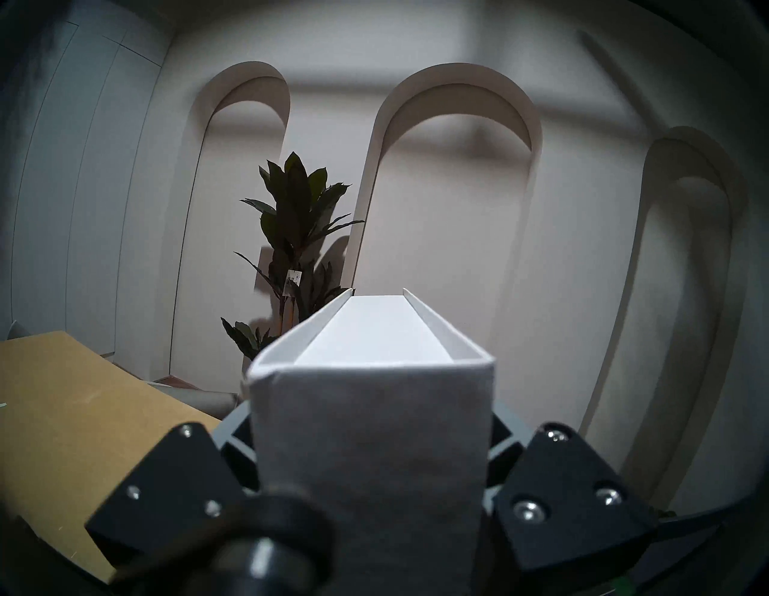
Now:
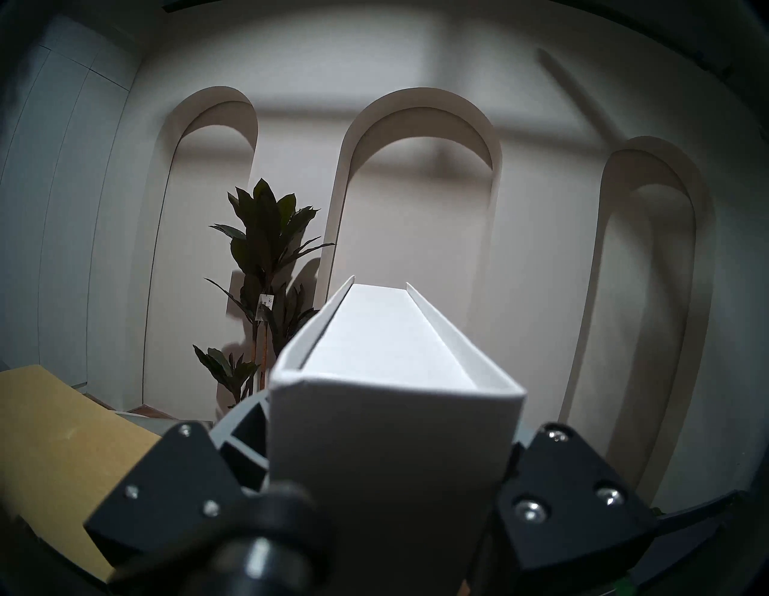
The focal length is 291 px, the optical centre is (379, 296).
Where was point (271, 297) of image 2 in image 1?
[298, 273]
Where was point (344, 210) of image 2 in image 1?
[375, 187]
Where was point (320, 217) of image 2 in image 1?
[350, 193]
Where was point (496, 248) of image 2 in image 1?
[532, 232]
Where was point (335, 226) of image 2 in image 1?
[366, 203]
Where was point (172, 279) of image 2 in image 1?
[202, 253]
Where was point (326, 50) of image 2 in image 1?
[361, 25]
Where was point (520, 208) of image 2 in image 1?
[560, 192]
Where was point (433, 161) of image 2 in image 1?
[470, 140]
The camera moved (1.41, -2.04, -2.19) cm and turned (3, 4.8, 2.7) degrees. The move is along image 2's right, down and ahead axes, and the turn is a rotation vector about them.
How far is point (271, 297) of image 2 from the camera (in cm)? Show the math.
Match in image 1: (298, 273)
Lens distortion: small
With the camera's turn undone = (298, 273) rotated by (-3, -4.8, -2.7) degrees = (271, 292)
Parallax in y = 292 - 297 = -5 px, too small to triangulate
Depth by eye ≈ 135.0 cm
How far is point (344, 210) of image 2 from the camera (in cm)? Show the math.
Match in image 1: (375, 187)
Lens distortion: small
With the camera's turn undone = (375, 187) rotated by (-3, -4.8, -2.7) degrees = (346, 204)
Parallax in y = 204 - 210 = -6 px, too small to triangulate
Depth by eye ≈ 164.6 cm
